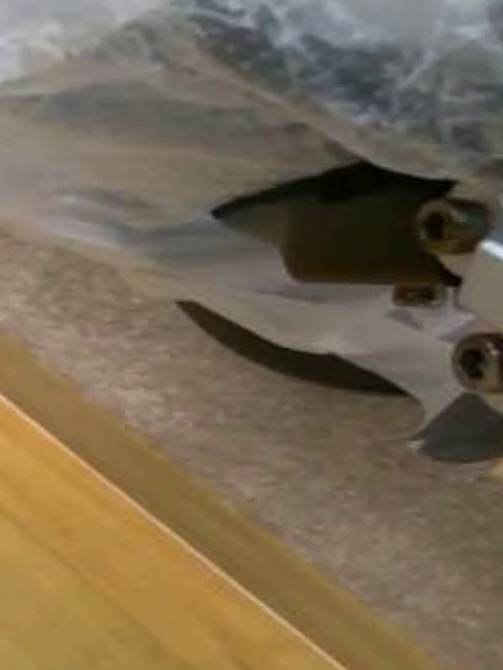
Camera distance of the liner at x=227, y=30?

83 millimetres.

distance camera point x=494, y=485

346 millimetres.

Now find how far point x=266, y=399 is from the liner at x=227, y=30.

312 millimetres.

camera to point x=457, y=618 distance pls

344 millimetres.

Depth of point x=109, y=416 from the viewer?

400 millimetres.

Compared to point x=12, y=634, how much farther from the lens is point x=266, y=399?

96 millimetres.

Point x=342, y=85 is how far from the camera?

84 millimetres.

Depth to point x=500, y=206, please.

99 millimetres.

